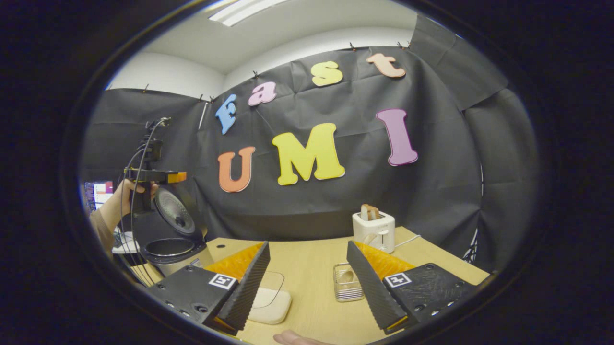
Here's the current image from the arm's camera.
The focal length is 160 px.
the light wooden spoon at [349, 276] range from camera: 30.0 centimetres.
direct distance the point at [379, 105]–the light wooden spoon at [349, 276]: 83.6 centimetres.
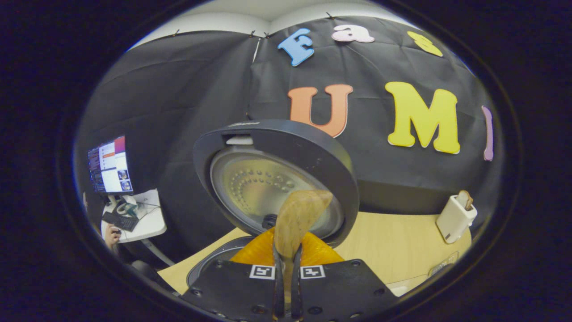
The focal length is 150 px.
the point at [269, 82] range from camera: 74.5 centimetres.
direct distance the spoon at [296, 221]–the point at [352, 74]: 74.7 centimetres.
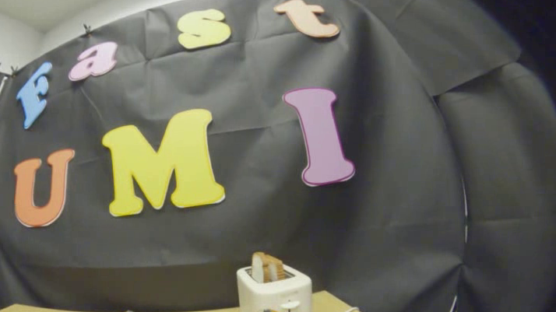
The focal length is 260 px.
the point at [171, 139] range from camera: 70.3 centimetres.
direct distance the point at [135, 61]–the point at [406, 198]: 103.4 centimetres.
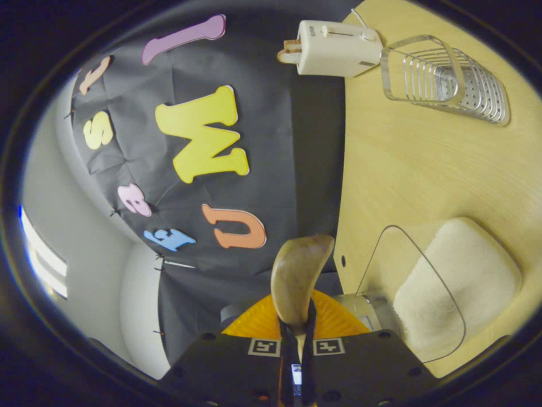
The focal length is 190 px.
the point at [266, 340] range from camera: 6.4 centimetres.
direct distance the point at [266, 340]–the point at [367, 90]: 55.7 centimetres.
